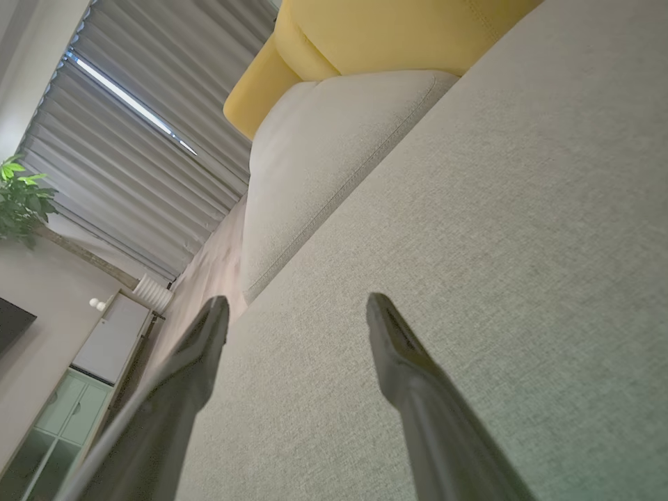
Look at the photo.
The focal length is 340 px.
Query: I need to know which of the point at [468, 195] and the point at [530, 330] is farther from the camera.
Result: the point at [468, 195]
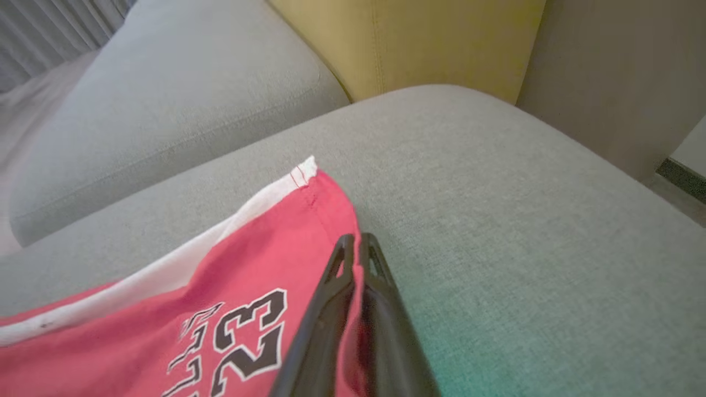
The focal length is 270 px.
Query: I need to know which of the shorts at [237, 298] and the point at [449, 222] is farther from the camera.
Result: the point at [449, 222]
